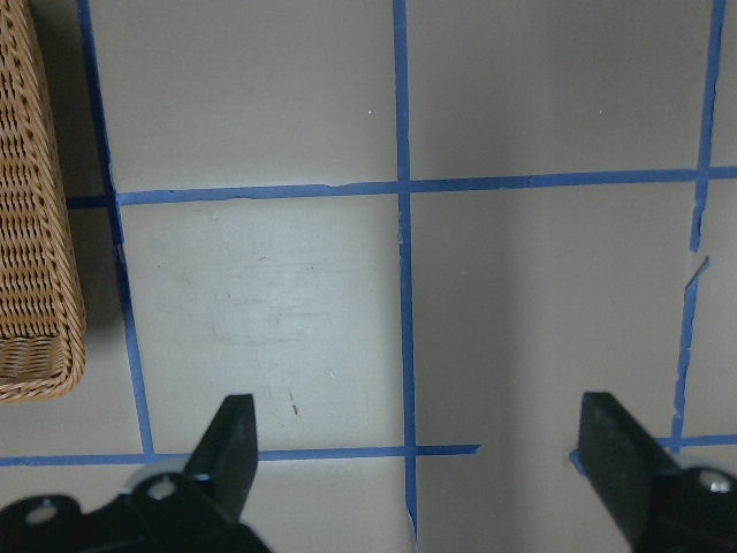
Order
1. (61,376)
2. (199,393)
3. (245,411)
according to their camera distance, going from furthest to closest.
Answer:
(199,393) → (61,376) → (245,411)

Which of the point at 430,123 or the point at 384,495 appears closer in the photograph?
the point at 430,123

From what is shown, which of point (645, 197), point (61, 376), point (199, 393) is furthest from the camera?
point (199, 393)

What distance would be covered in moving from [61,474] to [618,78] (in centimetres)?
58.2

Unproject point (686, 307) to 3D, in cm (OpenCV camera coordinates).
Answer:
(25.8, 2.7, 44.9)

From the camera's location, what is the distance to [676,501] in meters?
0.095

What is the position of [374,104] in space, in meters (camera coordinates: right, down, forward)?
(-0.002, -0.131, 0.414)

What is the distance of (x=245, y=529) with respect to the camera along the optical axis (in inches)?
3.22

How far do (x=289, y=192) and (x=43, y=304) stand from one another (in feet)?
0.724

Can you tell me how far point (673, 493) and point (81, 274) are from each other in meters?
0.462

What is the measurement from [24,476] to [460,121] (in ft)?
1.635

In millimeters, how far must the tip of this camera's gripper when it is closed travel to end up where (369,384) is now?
315

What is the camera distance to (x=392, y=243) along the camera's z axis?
17.29 inches

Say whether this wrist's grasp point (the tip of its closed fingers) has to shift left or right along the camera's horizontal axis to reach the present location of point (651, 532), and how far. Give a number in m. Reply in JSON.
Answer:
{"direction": "right", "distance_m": 0.029}

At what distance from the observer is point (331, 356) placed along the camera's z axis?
0.462 meters

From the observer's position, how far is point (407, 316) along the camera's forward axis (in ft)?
1.487

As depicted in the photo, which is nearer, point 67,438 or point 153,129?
point 153,129

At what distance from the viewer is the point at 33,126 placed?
358mm

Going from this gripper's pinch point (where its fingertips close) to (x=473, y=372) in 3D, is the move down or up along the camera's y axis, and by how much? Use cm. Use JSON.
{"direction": "down", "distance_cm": 4.6}

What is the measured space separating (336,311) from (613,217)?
237 millimetres

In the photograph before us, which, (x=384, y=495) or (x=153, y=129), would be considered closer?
(x=153, y=129)

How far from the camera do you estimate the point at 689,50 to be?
40.1cm

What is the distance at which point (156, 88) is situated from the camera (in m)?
0.413

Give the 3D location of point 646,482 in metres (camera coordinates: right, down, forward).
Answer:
(0.054, 0.042, 0.108)

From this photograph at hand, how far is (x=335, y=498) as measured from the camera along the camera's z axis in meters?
0.495

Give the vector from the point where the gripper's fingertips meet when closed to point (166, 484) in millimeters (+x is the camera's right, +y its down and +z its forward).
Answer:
(-50, 0, -60)

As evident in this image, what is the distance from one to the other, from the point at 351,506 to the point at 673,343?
318 mm
